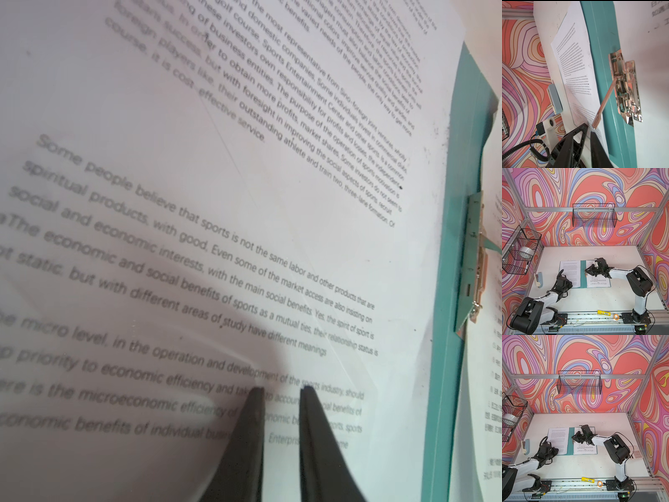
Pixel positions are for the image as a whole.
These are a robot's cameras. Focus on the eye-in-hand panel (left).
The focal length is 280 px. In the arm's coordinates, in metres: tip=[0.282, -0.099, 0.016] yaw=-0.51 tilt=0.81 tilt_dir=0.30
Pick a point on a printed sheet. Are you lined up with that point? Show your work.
Printed sheet: pixel (178, 216)
Spot straight below the gripper: (262, 400)
Offset right in the picture ≈ -0.030 m
Offset up in the picture ≈ 0.059 m
Picture right, in the arm's axes = (cos(yaw), sin(yaw)) = (cos(-0.51), sin(-0.51)) = (0.873, -0.488)
Picture up, in the arm's axes = (-sin(yaw), cos(yaw)) = (0.488, 0.873)
Move = offset right × picture right + offset up × picture up = -0.030 × (0.873, -0.488) + 0.059 × (0.488, 0.873) = (0.003, 0.066) m
New position = tip + move = (0.282, -0.099) + (0.003, 0.066) = (0.285, -0.033) m
Distance to move = √(0.003² + 0.066²) = 0.066 m
Lined up (within 0.02 m)? 0.066 ≥ 0.02, so no
